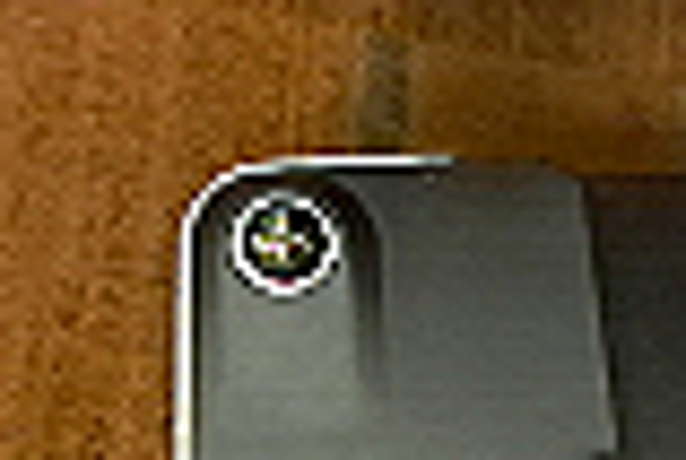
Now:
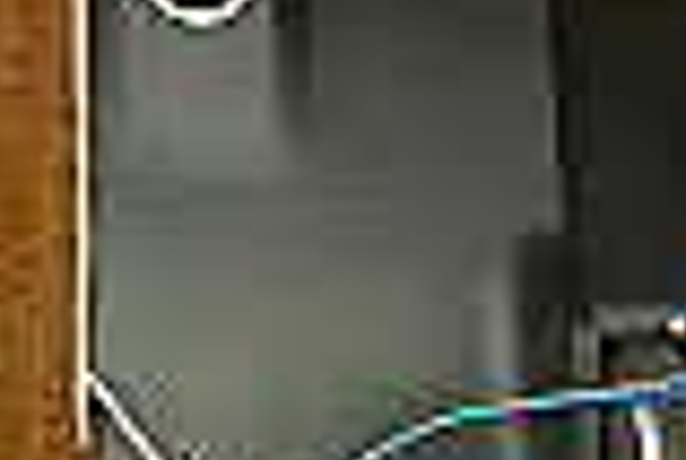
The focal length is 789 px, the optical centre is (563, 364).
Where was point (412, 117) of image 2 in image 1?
[475, 358]
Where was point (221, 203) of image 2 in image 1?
[306, 452]
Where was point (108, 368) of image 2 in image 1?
out of view
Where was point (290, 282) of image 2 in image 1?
out of view
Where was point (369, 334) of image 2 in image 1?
out of view
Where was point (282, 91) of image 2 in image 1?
[359, 345]
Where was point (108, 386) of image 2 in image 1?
out of view
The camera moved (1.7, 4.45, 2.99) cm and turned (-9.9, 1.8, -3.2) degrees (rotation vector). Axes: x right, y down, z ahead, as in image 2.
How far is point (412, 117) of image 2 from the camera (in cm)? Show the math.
Same point in image 1: (475, 358)
Lens distortion: small
Corrected for the turn = (475, 358) rotated by (9.9, -1.8, 3.2) degrees = (452, 214)
Disparity in y = 214 − 117 = 97 px
Pixels from centre = 214 − 364 = -150 px
Depth = (focal length × move down − pixels from centre × move ahead) ÷ disparity = (789 × 4.45 − (-150) × 2.99) ÷ 97 = (3511.05 − (-448.5)) ÷ 97 = 3959.55 ÷ 97 = 40.8 cm
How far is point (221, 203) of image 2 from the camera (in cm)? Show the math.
Same point in image 1: (306, 452)
Lens distortion: small
Corrected for the turn = (306, 452) rotated by (9.9, -1.8, 3.2) degrees = (278, 300)
Disparity in y = 300 − 203 = 97 px
Pixels from centre = 300 − 364 = -64 px
Depth = (focal length × move down − pixels from centre × move ahead) ÷ disparity = (789 × 4.45 − (-64) × 2.99) ÷ 97 = (3511.05 − (-191.36)) ÷ 97 = 3702.41 ÷ 97 = 38.2 cm
